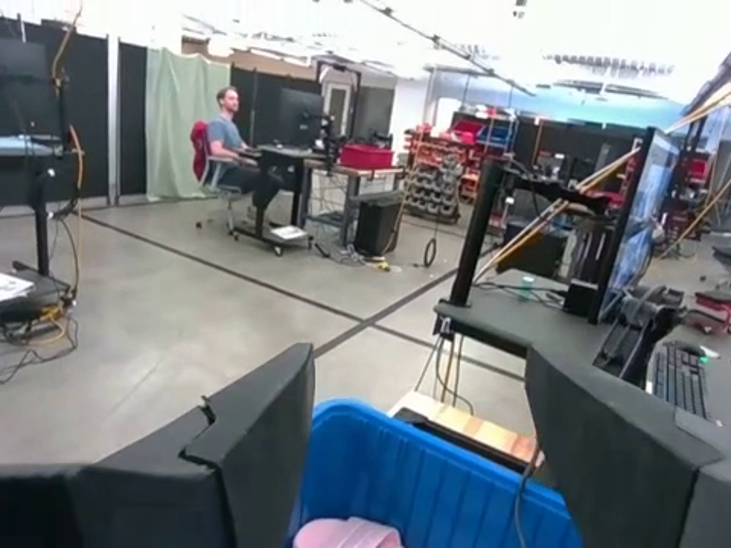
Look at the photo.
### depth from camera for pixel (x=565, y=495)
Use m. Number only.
0.087

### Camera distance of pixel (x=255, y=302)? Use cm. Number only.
347.9

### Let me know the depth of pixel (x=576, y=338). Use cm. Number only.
126.5

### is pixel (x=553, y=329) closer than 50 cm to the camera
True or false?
False

